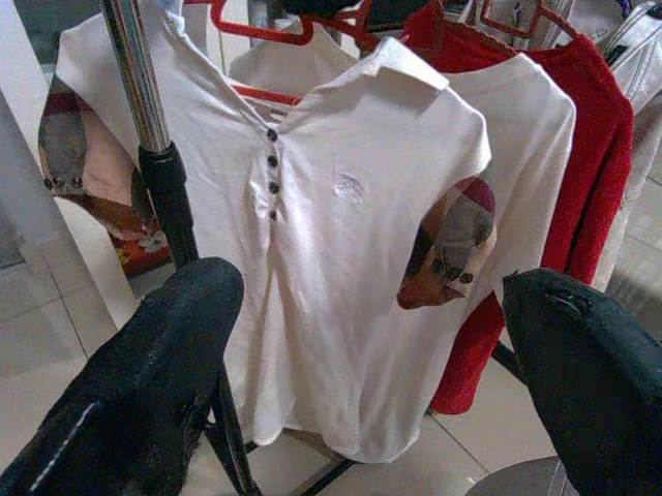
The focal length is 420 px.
> What's the length of the vector from the spot at (615, 197) to the shirt at (341, 238)?
a) 0.563 m
b) 0.176 m
c) 0.315 m
c) 0.315 m
> Give the 3D distance separating the spot at (443, 455) and the spot at (580, 309).
a) 0.119 m
b) 0.956 m
c) 0.239 m
d) 0.478 m
b) 0.956 m
> What's the z-distance of the shirt at (341, 238) from the camera?
a) 0.162 m
b) 0.263 m
c) 0.427 m
d) 0.100 m
c) 0.427 m
